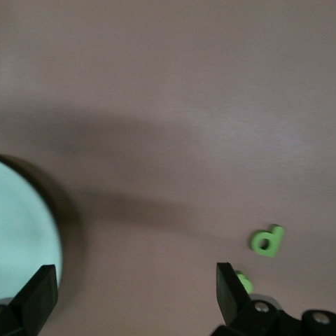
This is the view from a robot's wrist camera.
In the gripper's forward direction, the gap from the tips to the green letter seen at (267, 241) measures 10.1 cm.
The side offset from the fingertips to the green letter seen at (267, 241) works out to 12.3 cm right.
